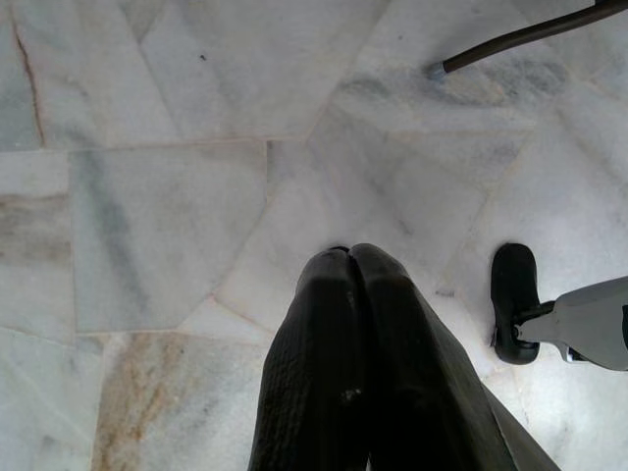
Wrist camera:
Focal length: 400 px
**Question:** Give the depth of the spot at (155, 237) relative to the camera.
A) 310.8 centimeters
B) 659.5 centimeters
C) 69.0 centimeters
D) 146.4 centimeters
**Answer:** C

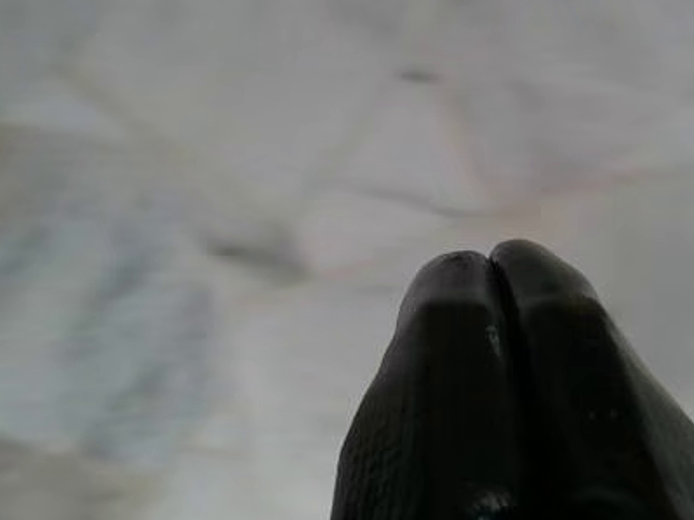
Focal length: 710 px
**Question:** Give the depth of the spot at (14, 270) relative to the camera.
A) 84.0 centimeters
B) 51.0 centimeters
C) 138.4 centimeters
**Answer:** A

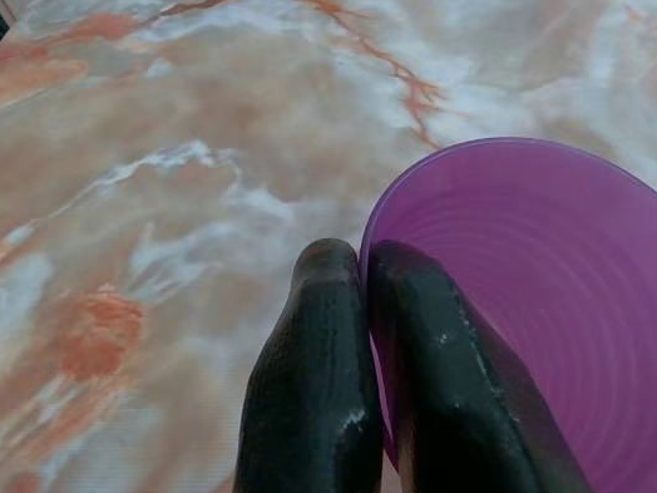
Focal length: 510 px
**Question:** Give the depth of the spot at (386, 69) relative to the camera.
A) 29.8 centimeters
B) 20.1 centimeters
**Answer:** A

